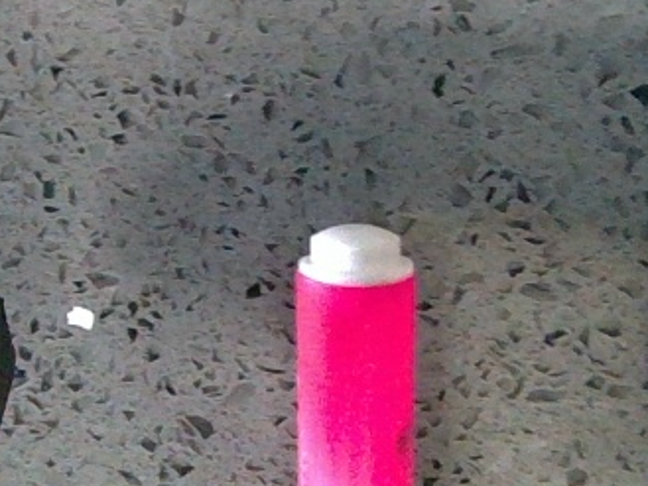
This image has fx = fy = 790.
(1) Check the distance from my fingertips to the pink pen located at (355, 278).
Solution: The gap is 0.4 inches.
